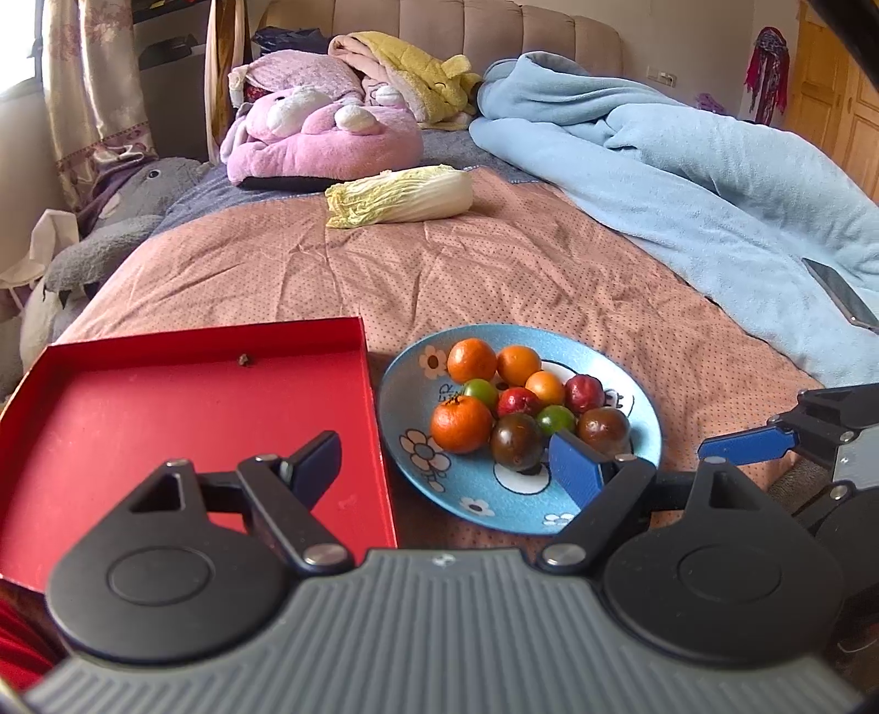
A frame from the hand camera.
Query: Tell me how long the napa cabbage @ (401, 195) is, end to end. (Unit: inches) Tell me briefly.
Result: At its longest, the napa cabbage @ (401, 195) measures roughly 8.1 inches.
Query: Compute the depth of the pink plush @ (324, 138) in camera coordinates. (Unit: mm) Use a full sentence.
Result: The estimated depth of the pink plush @ (324, 138) from the camera is 590 millimeters.
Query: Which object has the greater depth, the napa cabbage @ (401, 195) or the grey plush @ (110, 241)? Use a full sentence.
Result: Given the napa cabbage @ (401, 195) and the grey plush @ (110, 241), the farther one from the lens is the grey plush.
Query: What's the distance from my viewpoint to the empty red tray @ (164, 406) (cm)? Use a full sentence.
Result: From where the picture was taken, the empty red tray @ (164, 406) is about 26.6 centimeters away.
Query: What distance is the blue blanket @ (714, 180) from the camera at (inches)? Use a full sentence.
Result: From where the picture was taken, the blue blanket @ (714, 180) is about 19.9 inches away.
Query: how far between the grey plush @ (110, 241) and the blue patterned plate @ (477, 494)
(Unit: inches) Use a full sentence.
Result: In the real scene, the grey plush @ (110, 241) and the blue patterned plate @ (477, 494) are separated by 37.2 inches, point to point.
